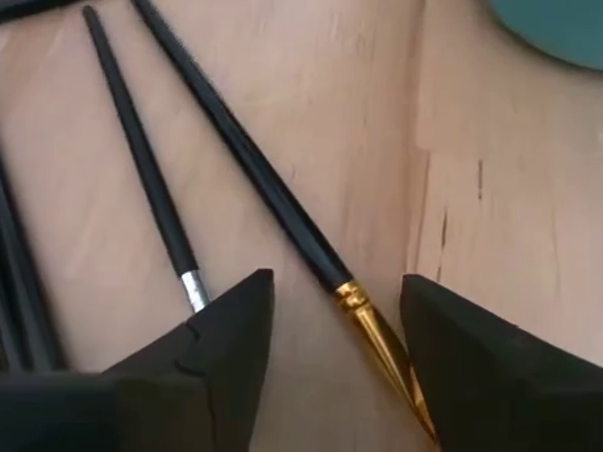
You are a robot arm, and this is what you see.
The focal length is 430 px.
Operator: Which of the thin dark-handled brush at 163,207 or the gold ferrule at 389,351 could be slid right, as the camera sees it, without getting any closer to the other?
[a] the gold ferrule
[b] the thin dark-handled brush
Robot: [a]
Operator: From the camera's view, which of right or left makes the statement 'the thin dark-handled brush at 163,207 lies to the ___ of the gold ferrule at 389,351' untrue?
[a] right
[b] left
Robot: [a]
